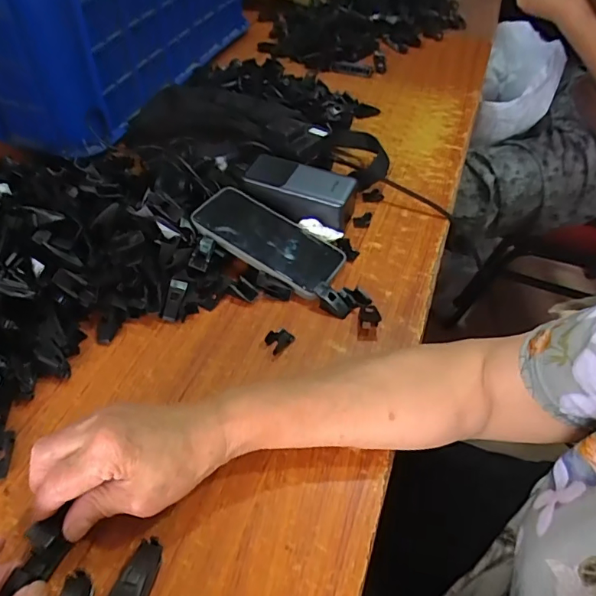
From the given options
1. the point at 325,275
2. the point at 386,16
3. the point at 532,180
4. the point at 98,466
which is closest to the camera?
the point at 98,466

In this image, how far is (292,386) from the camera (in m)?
0.36

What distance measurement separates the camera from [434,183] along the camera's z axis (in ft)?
2.17

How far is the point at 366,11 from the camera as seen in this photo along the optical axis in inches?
41.46

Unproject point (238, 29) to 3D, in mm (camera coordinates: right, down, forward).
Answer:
(-127, -567, 991)

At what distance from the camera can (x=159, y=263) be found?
18.68 inches

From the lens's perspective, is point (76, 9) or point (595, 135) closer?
point (76, 9)

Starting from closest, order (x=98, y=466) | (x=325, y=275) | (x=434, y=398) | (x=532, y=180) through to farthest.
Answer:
1. (x=98, y=466)
2. (x=434, y=398)
3. (x=325, y=275)
4. (x=532, y=180)

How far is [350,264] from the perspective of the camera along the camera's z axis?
53.3 cm

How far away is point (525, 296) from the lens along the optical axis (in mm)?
1123

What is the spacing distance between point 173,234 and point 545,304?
94.7 cm

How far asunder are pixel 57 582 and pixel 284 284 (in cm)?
30.9

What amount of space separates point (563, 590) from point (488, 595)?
174mm

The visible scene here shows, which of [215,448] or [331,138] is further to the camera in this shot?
[331,138]

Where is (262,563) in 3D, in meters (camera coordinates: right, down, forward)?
(-0.024, 0.179, 0.320)

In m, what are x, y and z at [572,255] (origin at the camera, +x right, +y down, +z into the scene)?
(0.573, -0.089, 1.038)

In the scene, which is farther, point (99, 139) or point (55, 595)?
point (99, 139)

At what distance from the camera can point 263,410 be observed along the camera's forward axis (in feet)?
1.11

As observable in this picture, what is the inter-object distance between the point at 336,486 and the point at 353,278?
229 millimetres

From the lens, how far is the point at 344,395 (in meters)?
0.35

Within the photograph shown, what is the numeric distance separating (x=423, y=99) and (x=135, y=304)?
638 mm

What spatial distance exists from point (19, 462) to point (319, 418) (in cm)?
23.6

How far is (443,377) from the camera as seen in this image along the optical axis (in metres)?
0.36
